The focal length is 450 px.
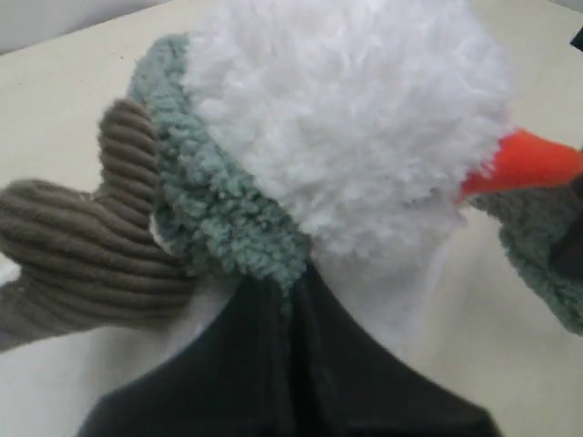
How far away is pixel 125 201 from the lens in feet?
0.331

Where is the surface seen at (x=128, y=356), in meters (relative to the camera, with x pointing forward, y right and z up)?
(0.209, -0.074, -0.073)

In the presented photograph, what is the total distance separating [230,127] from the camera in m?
0.101

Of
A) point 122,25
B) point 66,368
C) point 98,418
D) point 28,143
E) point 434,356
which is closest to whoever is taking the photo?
point 98,418

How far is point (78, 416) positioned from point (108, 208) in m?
0.137

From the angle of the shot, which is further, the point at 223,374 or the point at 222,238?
the point at 222,238

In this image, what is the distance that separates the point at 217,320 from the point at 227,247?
21mm

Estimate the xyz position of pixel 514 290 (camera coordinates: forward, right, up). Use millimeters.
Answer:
(276, 137, -57)

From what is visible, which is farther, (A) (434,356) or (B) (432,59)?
(A) (434,356)

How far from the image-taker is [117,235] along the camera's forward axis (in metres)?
0.100

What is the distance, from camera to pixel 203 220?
0.334 feet

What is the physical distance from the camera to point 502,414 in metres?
0.220

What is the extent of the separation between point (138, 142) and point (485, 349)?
0.222m

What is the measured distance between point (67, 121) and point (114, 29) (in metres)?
0.144

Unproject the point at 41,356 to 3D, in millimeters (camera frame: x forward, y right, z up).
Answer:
(208, -114, -73)

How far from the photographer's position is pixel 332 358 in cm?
7.3

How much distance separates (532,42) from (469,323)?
44.8cm

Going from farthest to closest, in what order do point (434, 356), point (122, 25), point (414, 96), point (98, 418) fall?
point (122, 25), point (434, 356), point (414, 96), point (98, 418)

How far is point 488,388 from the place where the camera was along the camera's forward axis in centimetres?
22.9

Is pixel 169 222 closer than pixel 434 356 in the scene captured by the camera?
Yes

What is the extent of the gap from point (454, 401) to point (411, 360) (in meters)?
0.186

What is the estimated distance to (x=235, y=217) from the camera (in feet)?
0.334

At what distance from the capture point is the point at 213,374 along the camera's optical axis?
0.065 metres
